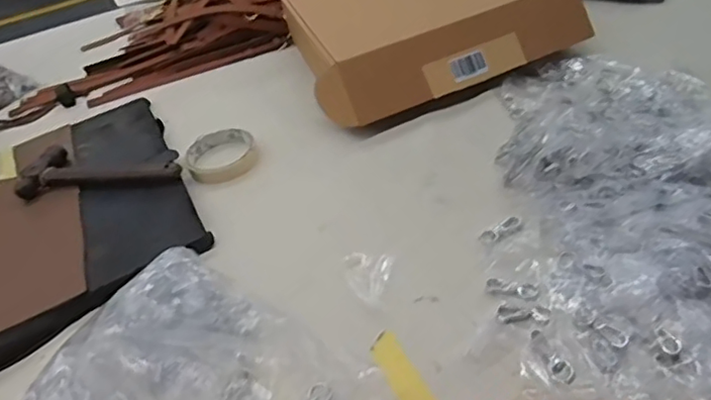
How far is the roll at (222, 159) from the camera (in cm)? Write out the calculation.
Opposite edges: (183, 168), (255, 140)
Real size: about 9.6 cm
Size in the image = sqrt((255 - 183)^2 + (168 - 140)^2) = 77 px
Focal length: about 590 px
Distance = focal length * real size / size in the image = 590 * 9.6 / 77 = 73.6 cm
